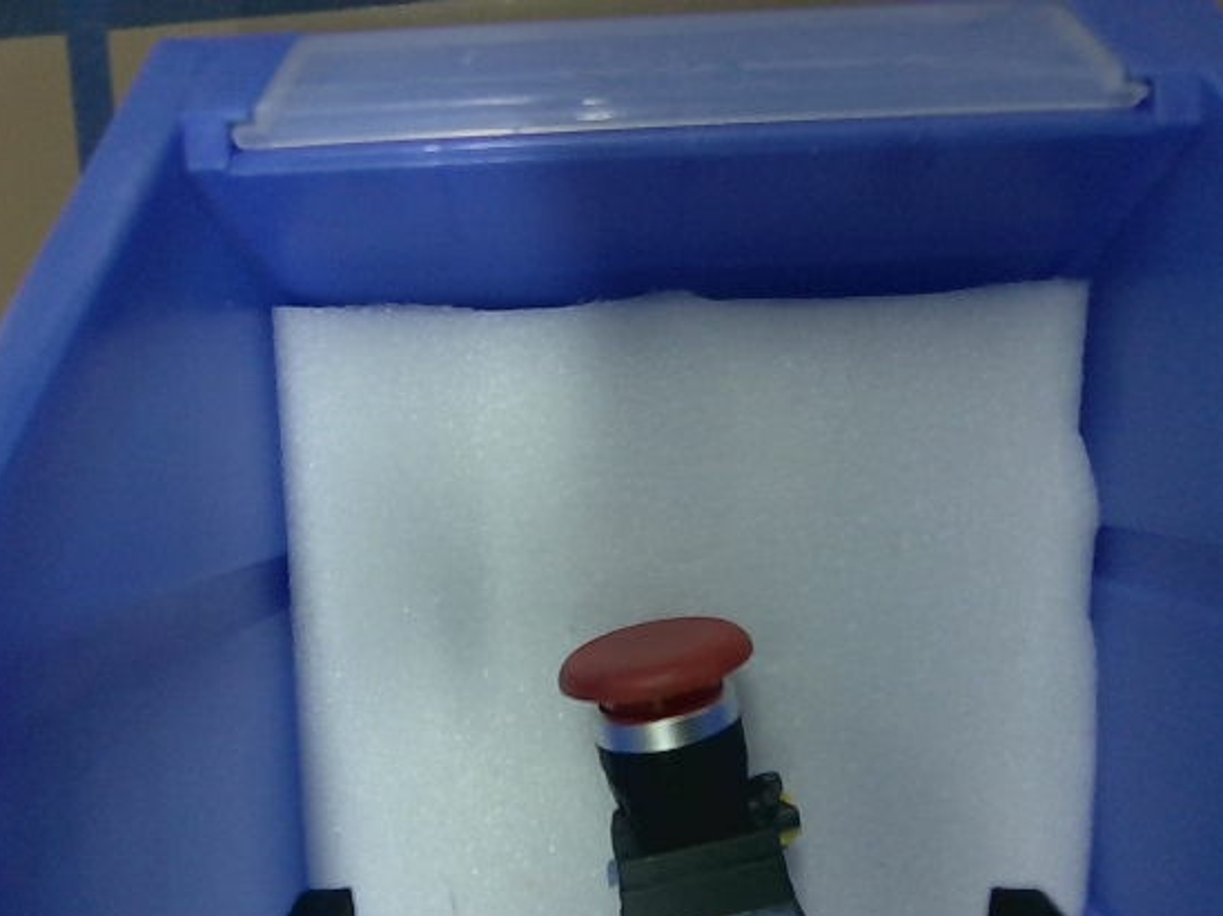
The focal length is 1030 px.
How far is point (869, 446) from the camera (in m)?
0.22
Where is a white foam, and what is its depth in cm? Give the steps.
Pixel: (849, 478)
Edges: (303, 700), (1089, 672)
Span in the image = sqrt((1089 - 303)^2 + (700 - 672)^2) = 786 px
Actual span: about 17.0 cm
Distance from the camera = focal length * actual span / span in the image = 1030 * 17.0 / 786 = 22.3 cm
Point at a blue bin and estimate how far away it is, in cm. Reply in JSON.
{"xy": [92, 814], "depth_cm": 14.7}
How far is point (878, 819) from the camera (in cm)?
22.7
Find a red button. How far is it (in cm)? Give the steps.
Pixel: (651, 669)
Edges: (564, 692), (752, 645)
Span in the image = sqrt((752 - 564)^2 + (692 - 645)^2) = 194 px
Actual span: about 3.7 cm
Distance from the camera = focal length * actual span / span in the image = 1030 * 3.7 / 194 = 19.6 cm
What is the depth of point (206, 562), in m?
0.19
